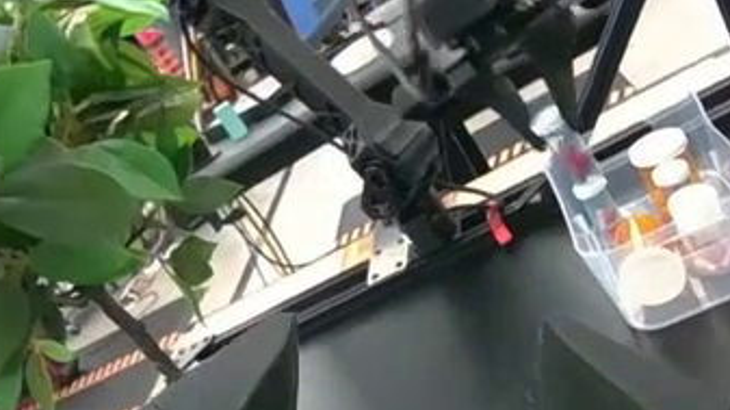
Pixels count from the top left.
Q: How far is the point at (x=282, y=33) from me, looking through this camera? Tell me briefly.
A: Around 72.5 cm.
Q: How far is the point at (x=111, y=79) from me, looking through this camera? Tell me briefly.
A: Around 30.7 cm.
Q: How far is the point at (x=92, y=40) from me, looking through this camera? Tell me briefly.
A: Around 30.7 cm.
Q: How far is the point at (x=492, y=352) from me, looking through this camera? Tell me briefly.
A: Around 59.3 cm.
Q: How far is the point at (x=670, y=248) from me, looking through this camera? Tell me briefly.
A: Around 48.4 cm.
